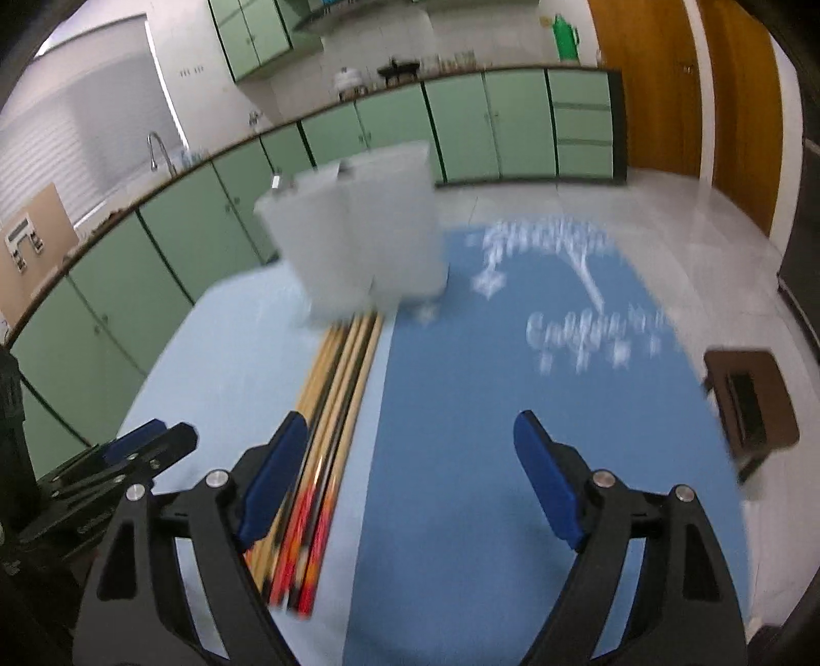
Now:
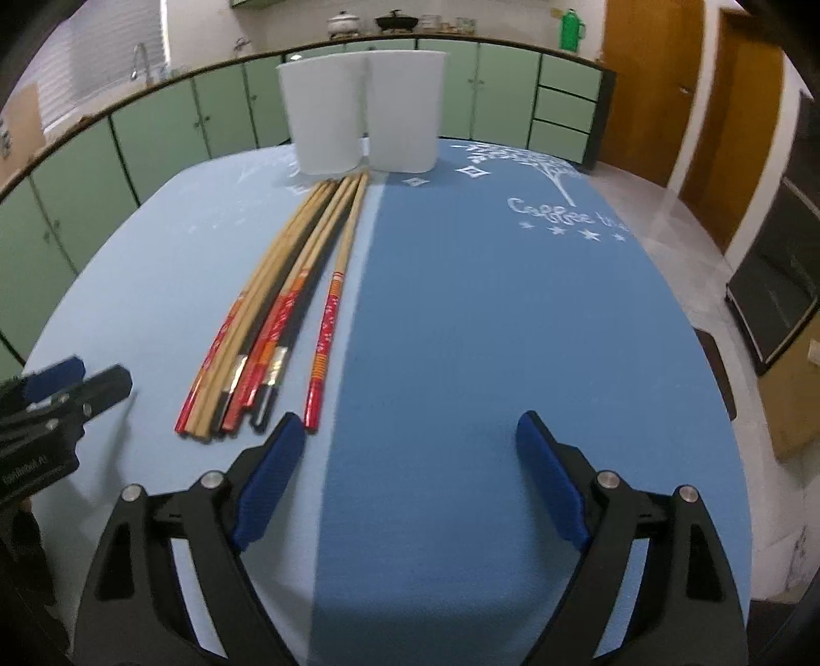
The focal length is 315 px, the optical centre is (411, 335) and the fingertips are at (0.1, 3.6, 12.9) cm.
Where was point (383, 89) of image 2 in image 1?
[368, 219]
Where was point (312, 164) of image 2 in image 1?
[322, 301]
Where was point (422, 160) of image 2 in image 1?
[430, 280]
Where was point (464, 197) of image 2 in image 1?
[478, 329]
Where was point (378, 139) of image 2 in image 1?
[380, 269]
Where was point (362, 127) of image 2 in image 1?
[359, 260]
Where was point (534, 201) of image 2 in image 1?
[556, 312]
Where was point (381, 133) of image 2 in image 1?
[380, 263]
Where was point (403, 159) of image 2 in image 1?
[410, 281]
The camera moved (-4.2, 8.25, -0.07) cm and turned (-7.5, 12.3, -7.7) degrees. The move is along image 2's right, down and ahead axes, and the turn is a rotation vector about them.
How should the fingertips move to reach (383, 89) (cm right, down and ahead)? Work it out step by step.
In image 1: (368, 219)
Lens distortion: too large to triangulate
Estimated depth ≈ 20.4 cm
Right of the camera ≈ -2.4 cm
Down from the camera ≈ -20.6 cm
Offset = (right, down, depth) - fingertips = (-2.4, -20.6, 20.4) - (0.1, 3.6, 12.9) = (-2.5, -24.2, 7.5) cm
Between the fingers? no
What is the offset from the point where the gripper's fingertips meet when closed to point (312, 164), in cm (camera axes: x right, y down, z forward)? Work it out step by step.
In image 1: (322, 301)
Lens distortion: too large to triangulate
Estimated depth ≈ 26.7 cm
Right of the camera ≈ -9.8 cm
Down from the camera ≈ -16.9 cm
Offset = (right, down, depth) - fingertips = (-9.8, -16.9, 26.7) - (0.1, 3.6, 12.9) = (-9.9, -20.5, 13.8) cm
Between the fingers? no
